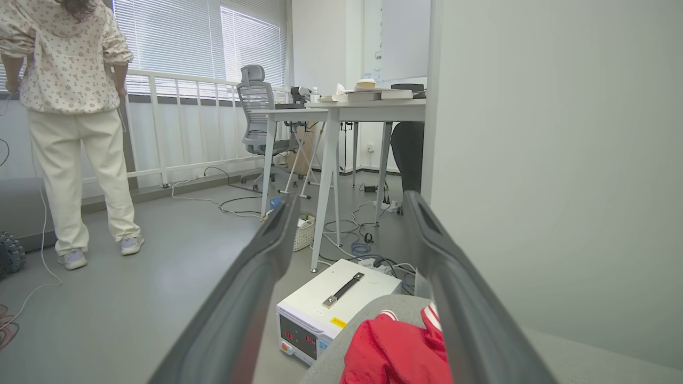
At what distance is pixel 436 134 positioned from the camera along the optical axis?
66.1 cm

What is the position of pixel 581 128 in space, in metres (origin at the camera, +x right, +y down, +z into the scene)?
(0.467, -0.106, 0.484)

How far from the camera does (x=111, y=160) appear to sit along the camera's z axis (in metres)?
1.228

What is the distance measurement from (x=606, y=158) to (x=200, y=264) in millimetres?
1545

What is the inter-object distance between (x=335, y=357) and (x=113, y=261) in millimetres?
1500

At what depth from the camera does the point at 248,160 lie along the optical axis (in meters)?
3.172

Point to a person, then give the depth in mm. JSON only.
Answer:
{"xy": [70, 107], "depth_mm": 1019}

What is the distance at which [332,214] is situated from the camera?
1.927 metres

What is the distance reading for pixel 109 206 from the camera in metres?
1.281

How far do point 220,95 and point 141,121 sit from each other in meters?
0.812

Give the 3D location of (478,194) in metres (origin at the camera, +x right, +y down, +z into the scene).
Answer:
(0.339, 0.028, 0.630)

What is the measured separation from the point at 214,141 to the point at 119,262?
176.8 centimetres

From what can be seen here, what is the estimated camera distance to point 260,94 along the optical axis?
230.3cm

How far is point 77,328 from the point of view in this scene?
0.878 meters

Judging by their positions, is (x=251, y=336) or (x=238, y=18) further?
(x=238, y=18)

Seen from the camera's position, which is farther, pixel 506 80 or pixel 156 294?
pixel 156 294

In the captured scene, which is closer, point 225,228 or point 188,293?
point 188,293

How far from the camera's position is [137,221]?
182.3 cm

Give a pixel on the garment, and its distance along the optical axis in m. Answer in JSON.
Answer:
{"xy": [395, 352], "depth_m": 0.292}
